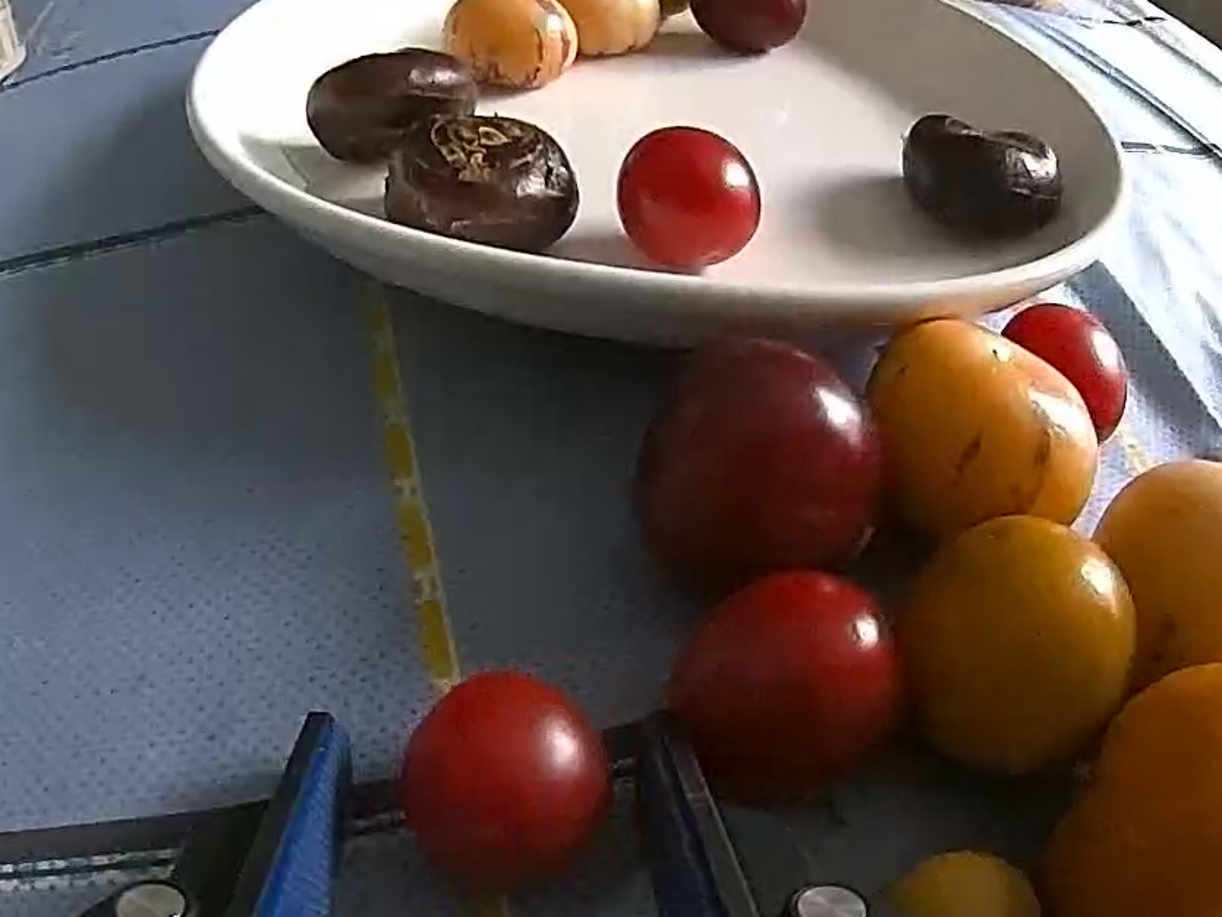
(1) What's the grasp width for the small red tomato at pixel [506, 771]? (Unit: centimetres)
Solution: 2.6
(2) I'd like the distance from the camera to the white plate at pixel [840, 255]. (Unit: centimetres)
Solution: 19.2
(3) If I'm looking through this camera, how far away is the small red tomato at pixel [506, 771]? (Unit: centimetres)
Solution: 10.3
